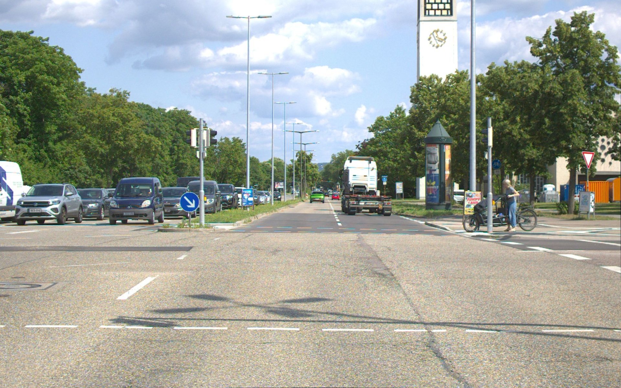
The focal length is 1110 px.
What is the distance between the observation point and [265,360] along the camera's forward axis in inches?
357

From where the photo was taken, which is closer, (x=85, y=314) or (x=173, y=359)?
(x=173, y=359)

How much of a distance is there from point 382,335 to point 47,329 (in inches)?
125

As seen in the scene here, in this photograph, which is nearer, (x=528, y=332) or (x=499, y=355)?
(x=499, y=355)

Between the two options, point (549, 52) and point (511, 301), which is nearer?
point (511, 301)

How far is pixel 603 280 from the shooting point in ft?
50.3

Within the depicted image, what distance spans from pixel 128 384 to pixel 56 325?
313 cm

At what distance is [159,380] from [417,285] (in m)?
7.21

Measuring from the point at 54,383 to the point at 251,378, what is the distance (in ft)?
4.67

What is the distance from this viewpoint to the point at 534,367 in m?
8.87

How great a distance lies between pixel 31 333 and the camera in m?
10.2

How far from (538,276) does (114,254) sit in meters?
7.80

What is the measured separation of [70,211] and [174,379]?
33601 mm

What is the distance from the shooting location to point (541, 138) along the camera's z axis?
55664 millimetres

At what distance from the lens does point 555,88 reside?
53.1 m

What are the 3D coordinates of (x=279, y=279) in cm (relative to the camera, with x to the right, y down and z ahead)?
(-41, 125, 1550)

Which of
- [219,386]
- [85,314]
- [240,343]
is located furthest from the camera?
[85,314]

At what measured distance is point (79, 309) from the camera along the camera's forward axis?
471 inches

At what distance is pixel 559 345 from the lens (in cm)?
991

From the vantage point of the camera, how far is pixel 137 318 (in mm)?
11337

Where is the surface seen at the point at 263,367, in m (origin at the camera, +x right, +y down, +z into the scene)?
(-0.35, 1.38, 8.66)

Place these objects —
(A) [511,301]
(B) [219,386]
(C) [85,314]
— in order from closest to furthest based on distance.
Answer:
(B) [219,386] < (C) [85,314] < (A) [511,301]

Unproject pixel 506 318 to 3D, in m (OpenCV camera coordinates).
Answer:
(2.08, 1.34, 11.63)
